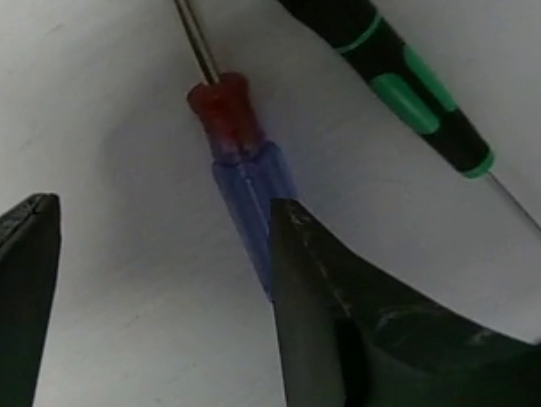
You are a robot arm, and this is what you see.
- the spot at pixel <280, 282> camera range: 132 mm
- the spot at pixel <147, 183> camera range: 180 mm
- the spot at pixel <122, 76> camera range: 163 mm
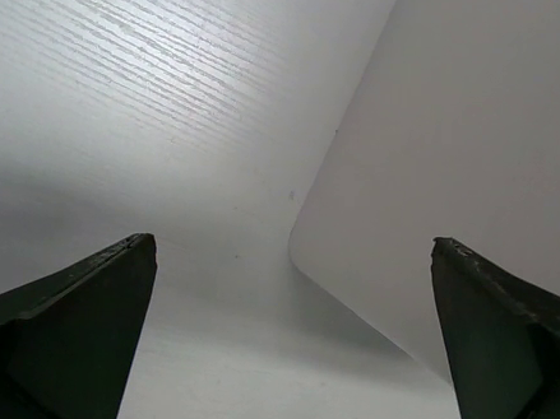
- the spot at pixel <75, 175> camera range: 276 mm
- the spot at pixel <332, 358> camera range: 369 mm
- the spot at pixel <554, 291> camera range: 166 mm
